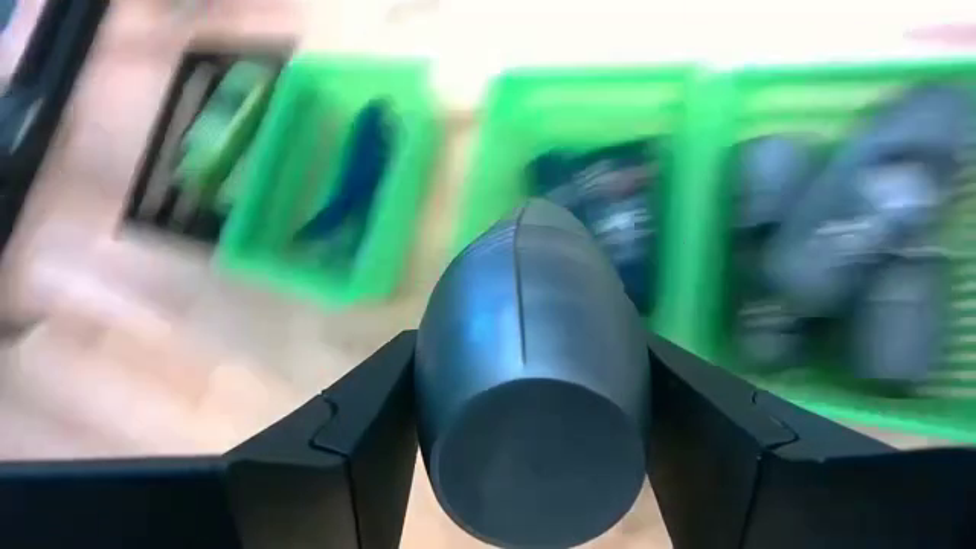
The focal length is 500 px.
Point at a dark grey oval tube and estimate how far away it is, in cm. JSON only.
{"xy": [534, 366], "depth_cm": 7.1}
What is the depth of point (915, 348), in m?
0.195
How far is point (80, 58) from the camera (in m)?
0.541
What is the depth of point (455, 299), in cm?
8.9
